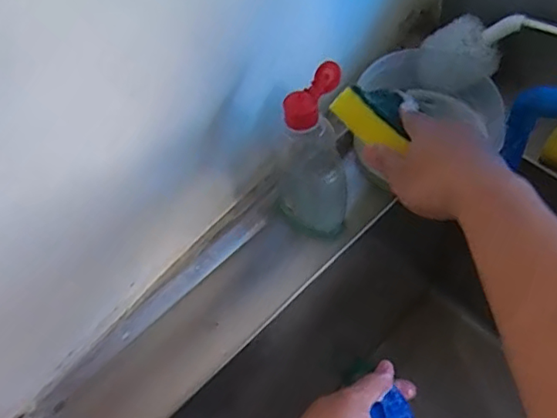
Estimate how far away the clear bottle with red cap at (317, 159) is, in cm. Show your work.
Opposite edges: (325, 61), (325, 237)
Actual span ≈ 15.3 cm
Span in pixels = 237 - 61 = 176 px
Focal length ≈ 570 px
Distance from the camera = focal length · actual span / span in pixels = 570 · 15.3 / 176 = 49.6 cm
